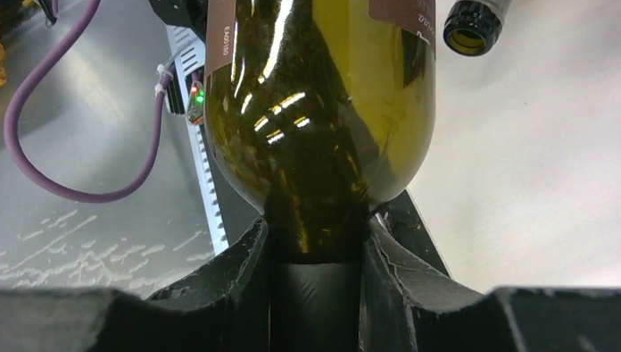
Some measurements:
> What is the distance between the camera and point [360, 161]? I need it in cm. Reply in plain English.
Point [360, 161] has a depth from the camera of 10.4 cm.
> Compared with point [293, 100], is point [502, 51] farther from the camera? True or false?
True.
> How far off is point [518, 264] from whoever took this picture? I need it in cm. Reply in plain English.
From the look of it, point [518, 264] is 22.3 cm from the camera.
